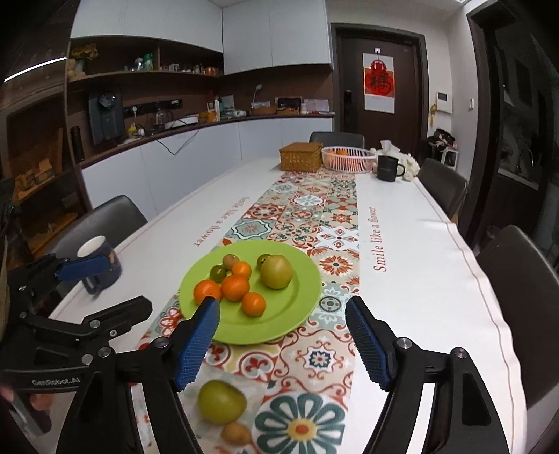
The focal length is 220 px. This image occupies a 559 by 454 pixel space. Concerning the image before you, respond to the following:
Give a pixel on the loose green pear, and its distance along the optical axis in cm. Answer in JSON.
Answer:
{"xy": [221, 402], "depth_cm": 14.9}

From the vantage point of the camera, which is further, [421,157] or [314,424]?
[421,157]

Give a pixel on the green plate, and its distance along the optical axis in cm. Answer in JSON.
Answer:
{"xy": [297, 314], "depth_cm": 26.5}

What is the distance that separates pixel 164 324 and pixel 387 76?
2551 millimetres

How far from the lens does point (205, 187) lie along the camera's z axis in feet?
2.563

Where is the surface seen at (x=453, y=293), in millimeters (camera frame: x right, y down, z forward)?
(297, 92, 280)

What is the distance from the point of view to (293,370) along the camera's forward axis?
0.215 meters

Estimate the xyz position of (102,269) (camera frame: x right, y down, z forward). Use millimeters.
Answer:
(-174, 27, 152)

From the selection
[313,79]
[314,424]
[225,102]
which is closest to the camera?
[314,424]

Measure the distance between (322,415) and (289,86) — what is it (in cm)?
234.2

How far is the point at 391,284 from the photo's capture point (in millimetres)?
320

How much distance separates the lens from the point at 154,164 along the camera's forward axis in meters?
1.035

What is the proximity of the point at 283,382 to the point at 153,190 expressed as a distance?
1.234 m

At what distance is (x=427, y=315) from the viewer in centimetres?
25.5

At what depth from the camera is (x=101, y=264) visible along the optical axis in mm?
151

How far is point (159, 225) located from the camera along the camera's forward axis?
1.775 ft

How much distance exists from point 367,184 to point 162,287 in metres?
0.710

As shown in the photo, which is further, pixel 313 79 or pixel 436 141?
pixel 313 79

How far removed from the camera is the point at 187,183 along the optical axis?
4.397 ft
